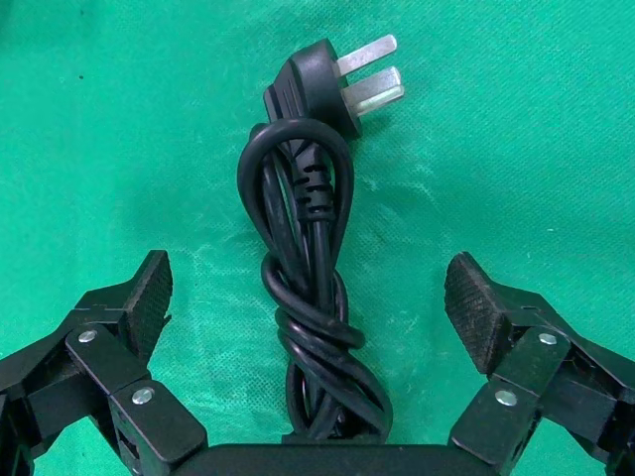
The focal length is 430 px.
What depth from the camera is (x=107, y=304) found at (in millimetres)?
119

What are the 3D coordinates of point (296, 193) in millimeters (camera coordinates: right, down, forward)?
(-7, -15, 144)

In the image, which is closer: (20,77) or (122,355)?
(122,355)

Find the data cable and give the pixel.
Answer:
(308,298)

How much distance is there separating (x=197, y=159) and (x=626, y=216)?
0.168 meters

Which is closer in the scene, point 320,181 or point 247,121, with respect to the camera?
point 320,181

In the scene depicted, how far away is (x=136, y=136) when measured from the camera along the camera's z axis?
184mm

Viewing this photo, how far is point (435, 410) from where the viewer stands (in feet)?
0.598

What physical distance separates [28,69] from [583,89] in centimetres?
23.1

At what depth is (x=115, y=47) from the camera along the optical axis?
18.1 cm

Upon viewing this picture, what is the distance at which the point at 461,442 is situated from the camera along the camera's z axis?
0.076 meters

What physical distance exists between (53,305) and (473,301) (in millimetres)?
184

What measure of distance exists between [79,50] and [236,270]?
0.120m

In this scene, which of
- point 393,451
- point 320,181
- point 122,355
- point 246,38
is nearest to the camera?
point 393,451

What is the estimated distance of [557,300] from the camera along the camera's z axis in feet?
0.567

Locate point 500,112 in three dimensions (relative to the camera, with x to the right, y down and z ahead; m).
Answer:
(0.069, -0.048, 0.169)

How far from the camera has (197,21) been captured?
17.6 cm

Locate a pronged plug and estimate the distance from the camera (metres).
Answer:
(336, 78), 0.143 metres

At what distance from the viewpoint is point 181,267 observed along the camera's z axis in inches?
7.36
